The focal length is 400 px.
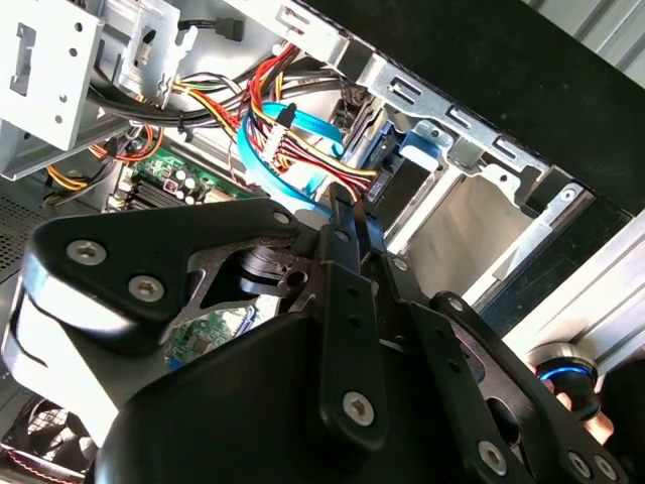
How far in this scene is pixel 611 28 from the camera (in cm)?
27.3

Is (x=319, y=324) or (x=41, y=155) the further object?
(x=41, y=155)

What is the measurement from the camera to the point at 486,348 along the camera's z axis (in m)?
0.108

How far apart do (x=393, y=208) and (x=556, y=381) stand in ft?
1.027

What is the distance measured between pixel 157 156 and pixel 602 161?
30.2 cm

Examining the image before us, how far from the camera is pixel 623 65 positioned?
0.927 ft

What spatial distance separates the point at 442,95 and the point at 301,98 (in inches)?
7.14

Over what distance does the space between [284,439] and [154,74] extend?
0.848 feet

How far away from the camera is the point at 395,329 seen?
102 mm

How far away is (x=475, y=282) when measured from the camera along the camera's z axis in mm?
184

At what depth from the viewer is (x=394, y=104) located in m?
0.148

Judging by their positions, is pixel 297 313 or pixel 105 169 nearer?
pixel 297 313

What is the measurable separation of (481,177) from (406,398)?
233mm

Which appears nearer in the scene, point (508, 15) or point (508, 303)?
point (508, 15)

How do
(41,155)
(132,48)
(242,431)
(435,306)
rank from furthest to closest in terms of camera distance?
(132,48) → (41,155) → (435,306) → (242,431)

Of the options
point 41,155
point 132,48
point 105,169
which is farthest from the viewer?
point 105,169

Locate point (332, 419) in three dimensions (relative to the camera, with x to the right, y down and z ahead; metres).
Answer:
(0.002, 0.027, 0.060)

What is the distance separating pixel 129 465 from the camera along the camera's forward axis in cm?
5.1

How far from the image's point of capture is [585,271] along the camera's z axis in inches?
14.29

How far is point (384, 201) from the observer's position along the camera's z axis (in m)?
0.182

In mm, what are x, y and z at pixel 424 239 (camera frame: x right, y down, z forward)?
(86, -1, 331)

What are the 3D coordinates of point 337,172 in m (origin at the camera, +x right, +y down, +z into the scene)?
(0.007, -0.030, 0.175)

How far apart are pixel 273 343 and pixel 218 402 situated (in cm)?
1.9
